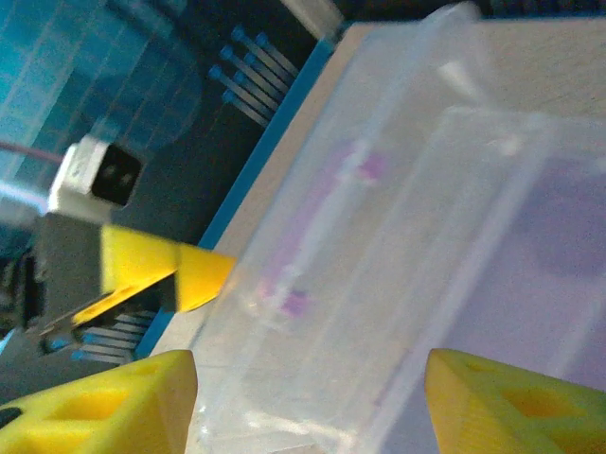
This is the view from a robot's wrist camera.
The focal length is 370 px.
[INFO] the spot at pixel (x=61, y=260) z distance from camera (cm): 18.4
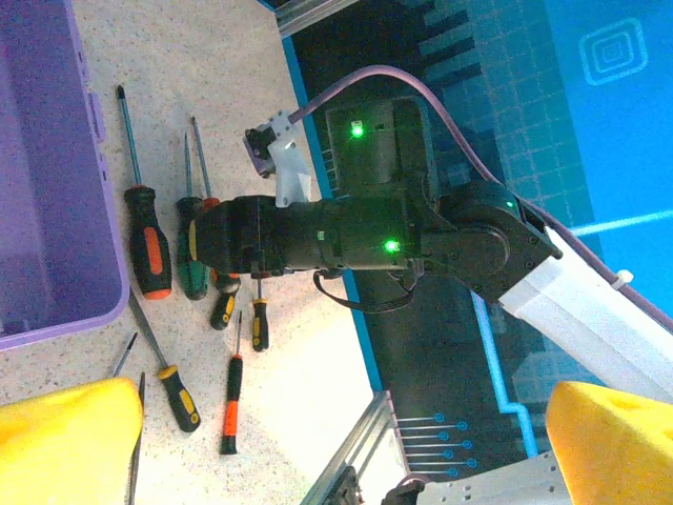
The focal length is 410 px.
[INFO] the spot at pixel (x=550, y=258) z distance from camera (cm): 26.7
